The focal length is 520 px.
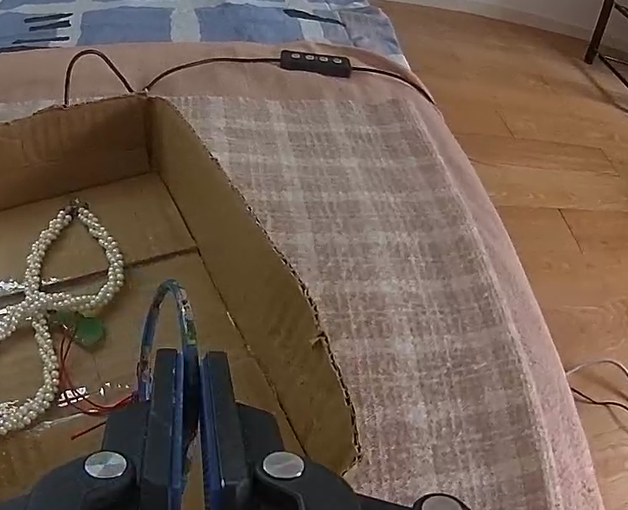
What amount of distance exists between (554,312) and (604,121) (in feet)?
2.653

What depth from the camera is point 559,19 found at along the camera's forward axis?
1.665 metres

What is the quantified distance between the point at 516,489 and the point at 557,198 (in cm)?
87.5

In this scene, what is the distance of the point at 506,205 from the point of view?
0.928 meters

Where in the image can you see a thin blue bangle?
(169,316)

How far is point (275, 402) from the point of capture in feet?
0.787

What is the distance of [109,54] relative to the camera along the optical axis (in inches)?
17.50

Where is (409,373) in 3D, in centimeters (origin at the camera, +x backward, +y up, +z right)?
(-27.2, -6.3, 5.3)

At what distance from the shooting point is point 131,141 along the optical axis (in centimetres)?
31.7

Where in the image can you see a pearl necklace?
(26,323)

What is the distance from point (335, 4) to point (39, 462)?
0.660 m

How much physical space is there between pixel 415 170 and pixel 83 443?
0.296m

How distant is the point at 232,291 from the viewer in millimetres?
269

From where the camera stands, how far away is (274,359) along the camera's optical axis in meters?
0.245

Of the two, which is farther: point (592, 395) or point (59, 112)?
point (592, 395)

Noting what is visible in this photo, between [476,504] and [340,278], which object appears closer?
[476,504]

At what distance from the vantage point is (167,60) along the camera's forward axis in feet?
1.480

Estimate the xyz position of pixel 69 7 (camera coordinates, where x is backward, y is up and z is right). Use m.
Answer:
(-0.563, 0.329, -0.305)

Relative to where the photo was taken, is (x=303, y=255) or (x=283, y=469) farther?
(x=303, y=255)
